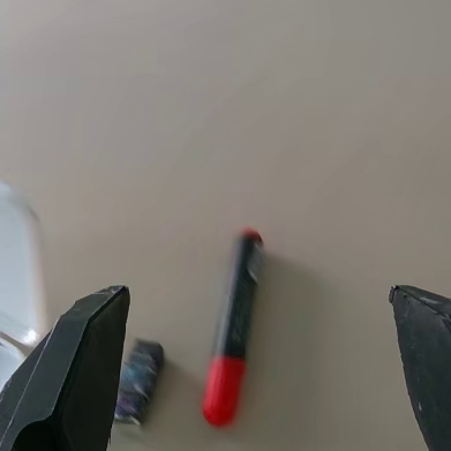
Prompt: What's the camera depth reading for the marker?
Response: Approximately 222 mm.

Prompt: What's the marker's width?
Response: Approximately 15 mm.

